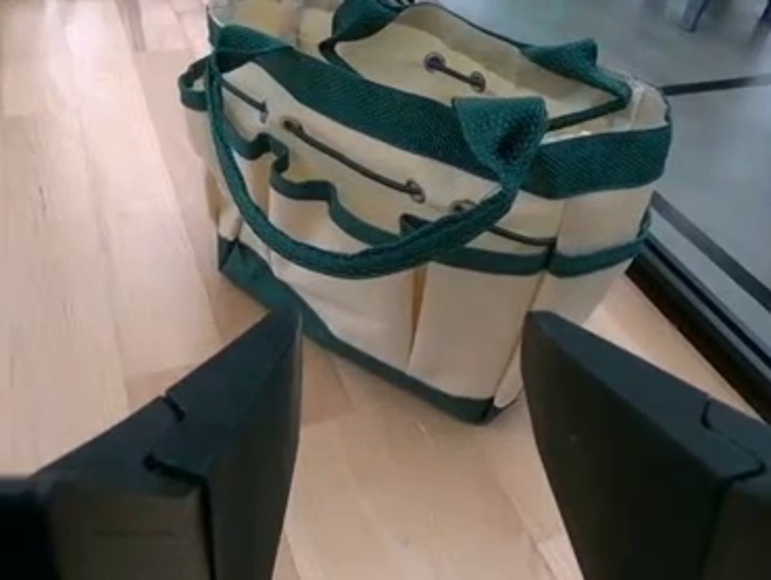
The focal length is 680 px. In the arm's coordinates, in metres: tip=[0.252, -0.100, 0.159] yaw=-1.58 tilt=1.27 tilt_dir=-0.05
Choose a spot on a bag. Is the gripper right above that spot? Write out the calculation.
Bag: pixel (411, 230)
Spot straight below the gripper: below the picture
Offset right in the picture ≈ 0.016 m
Offset up in the picture ≈ 0.120 m
Picture right, in the arm's axes = (cos(yaw), sin(yaw)) = (cos(-1.58), sin(-1.58)) = (-0.009, -1.000)
Picture up, in the arm's axes = (-sin(yaw), cos(yaw)) = (1.000, -0.009)
Move = offset right × picture right + offset up × picture up = 0.016 × (-0.009, -1.000) + 0.120 × (1.000, -0.009) = (0.120, -0.017) m
Goal = tip + move = (0.252, -0.100) + (0.120, -0.017) = (0.372, -0.117) m
Length of the move = √(0.120² + (-0.017)²) = 0.121 m
Lined up (within 0.02 m)? 0.121 ≥ 0.02, so no
